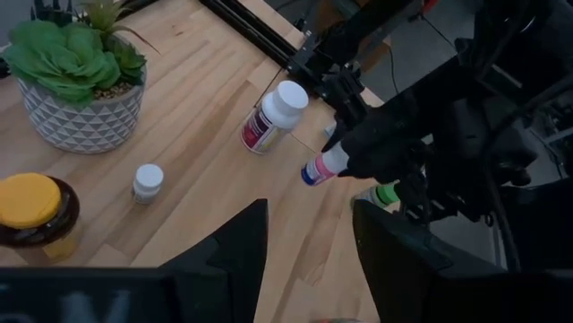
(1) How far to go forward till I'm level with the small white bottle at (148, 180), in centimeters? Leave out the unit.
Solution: 24.8
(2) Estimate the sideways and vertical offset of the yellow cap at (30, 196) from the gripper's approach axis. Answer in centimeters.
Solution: left: 23.6; down: 5.7
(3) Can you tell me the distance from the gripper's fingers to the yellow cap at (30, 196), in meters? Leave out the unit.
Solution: 0.275
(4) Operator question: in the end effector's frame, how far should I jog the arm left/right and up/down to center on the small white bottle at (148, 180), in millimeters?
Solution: left: 193; down: 92
